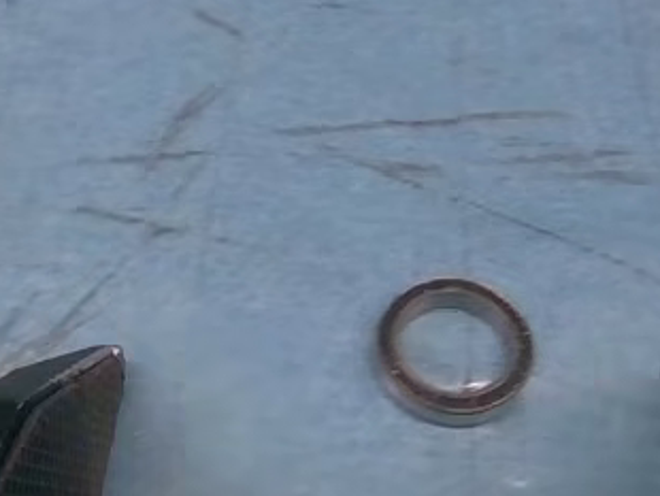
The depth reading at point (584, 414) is 11.1 cm.
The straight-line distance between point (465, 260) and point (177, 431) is 4.8 cm.
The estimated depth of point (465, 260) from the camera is 12.4 cm.
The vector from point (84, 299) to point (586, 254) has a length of 7.3 cm.
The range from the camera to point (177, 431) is 10.6 cm.
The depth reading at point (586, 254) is 12.7 cm.
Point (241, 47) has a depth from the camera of 14.8 cm.
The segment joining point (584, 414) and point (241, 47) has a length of 8.3 cm.
